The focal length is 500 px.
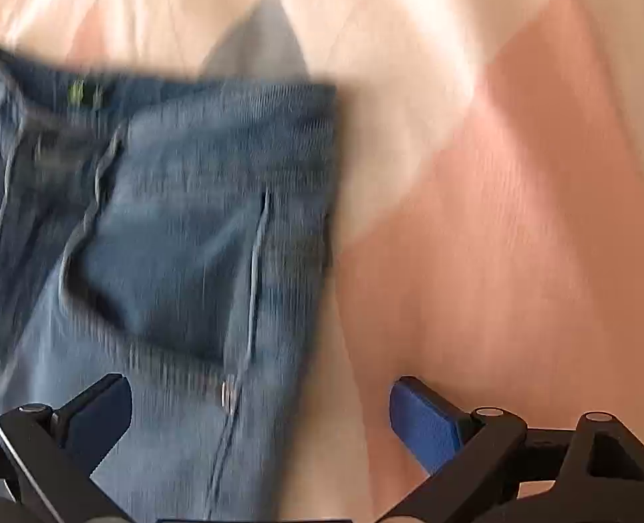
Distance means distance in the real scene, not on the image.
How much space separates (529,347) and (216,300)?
102mm

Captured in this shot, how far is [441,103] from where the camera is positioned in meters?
0.16

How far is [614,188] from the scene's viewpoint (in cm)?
14.1

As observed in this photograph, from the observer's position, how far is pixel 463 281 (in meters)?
0.15

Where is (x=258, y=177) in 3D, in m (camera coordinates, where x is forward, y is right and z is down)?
(0.160, -0.021, -0.028)

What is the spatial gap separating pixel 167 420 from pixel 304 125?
11.4 cm

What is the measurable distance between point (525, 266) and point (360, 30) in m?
0.11

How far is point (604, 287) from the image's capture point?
0.14m

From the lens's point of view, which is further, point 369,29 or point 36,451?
point 369,29

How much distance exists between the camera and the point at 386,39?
0.565ft

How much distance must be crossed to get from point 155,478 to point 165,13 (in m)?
0.24

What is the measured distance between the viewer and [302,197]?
0.536 ft

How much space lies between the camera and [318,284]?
16.9 centimetres

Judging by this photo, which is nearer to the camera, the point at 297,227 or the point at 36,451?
the point at 36,451

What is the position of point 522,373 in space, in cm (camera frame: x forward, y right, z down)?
(14.3, 6.3, 3.4)

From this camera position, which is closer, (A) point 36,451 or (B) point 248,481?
(A) point 36,451

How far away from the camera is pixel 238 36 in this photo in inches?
8.40

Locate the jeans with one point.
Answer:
[141,218]
